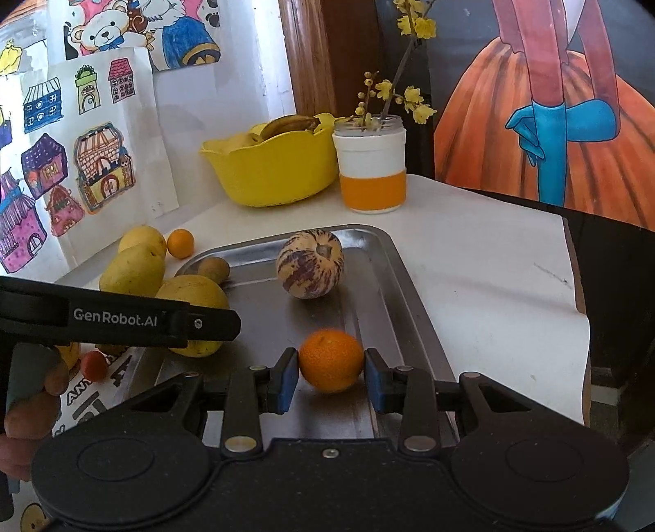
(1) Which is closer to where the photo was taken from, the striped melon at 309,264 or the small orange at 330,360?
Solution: The small orange.
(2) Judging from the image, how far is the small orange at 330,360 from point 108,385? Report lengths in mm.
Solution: 180 millimeters.
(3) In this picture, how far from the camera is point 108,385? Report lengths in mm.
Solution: 178 millimeters.
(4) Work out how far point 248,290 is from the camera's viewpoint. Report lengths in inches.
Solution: 10.0 inches.
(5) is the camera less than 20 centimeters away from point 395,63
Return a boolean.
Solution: False
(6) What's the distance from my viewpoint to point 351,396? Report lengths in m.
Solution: 0.159 meters.
